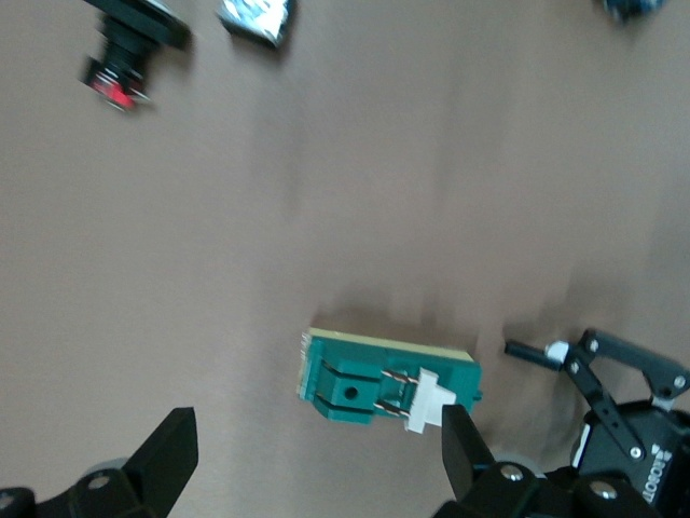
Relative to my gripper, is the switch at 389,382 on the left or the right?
right
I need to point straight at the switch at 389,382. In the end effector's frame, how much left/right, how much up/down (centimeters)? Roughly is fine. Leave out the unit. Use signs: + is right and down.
(4, 3)
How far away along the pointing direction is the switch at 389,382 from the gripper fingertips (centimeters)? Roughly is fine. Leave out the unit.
10
